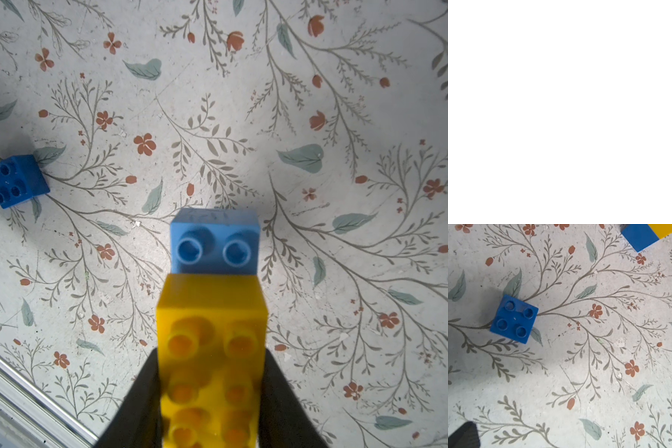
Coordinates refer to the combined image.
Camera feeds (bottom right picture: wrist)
Find the true width of the loose blue brick at (515,319). (in metres)
0.032 m
